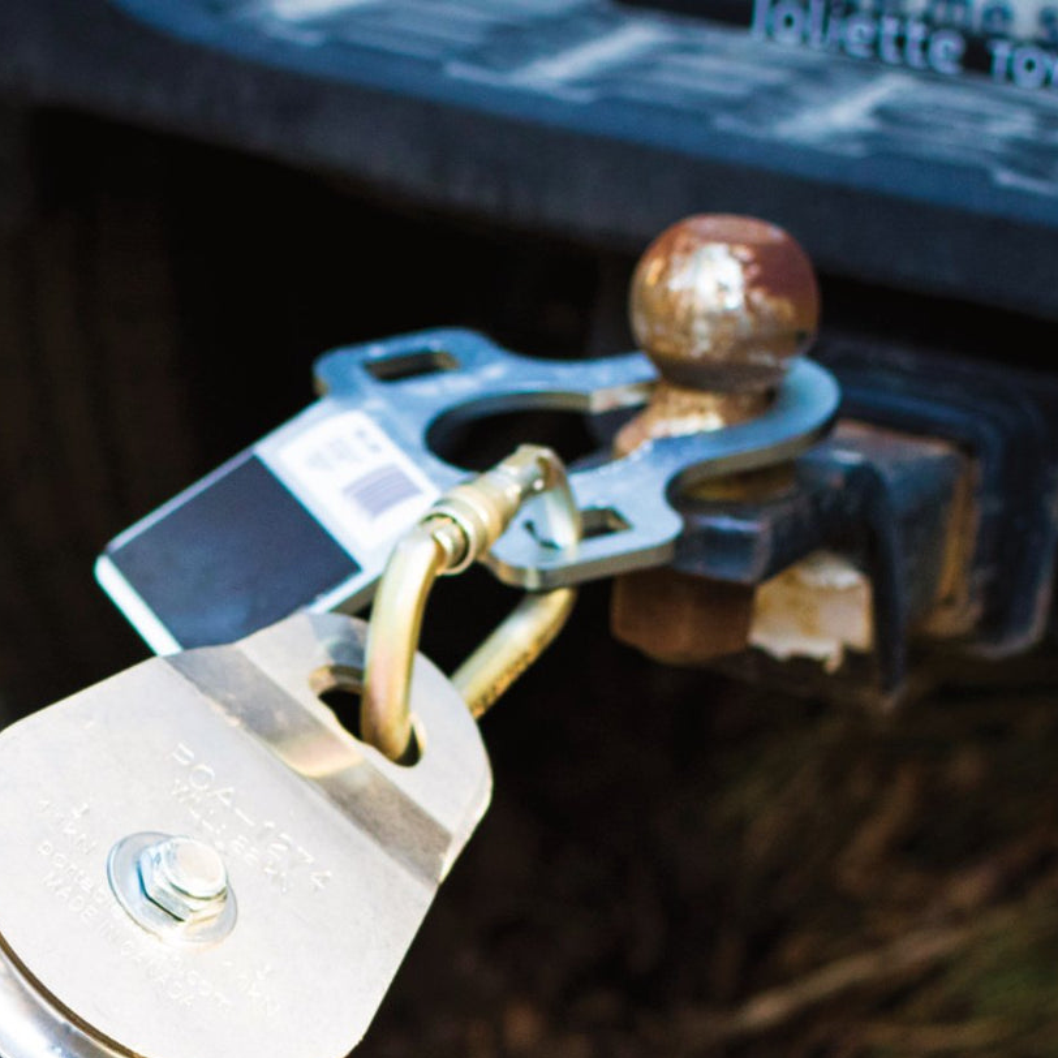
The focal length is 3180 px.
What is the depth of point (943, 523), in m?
0.909
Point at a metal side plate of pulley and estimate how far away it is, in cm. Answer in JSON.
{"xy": [190, 884], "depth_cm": 68.0}
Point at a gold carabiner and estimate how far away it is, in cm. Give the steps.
Position in the image: (450, 557)
Edge pixels: (373, 747), (549, 451)
Size in pixels = sqrt((549 - 373)^2 + (747 - 451)^2) = 344 px
Actual size ≈ 7.9 cm
Depth = focal length * actual size / size in pixels = 3180 * 7.9 / 344 = 73.0 cm
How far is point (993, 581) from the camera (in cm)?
94.4
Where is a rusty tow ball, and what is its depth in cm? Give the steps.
Position in the image: (714, 383)
Edge pixels: (710, 215), (755, 650)
Size in pixels = sqrt((755 - 710)^2 + (650 - 215)^2) = 437 px
Actual size ≈ 11.2 cm
Depth = focal length * actual size / size in pixels = 3180 * 11.2 / 437 = 81.5 cm
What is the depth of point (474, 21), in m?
0.960
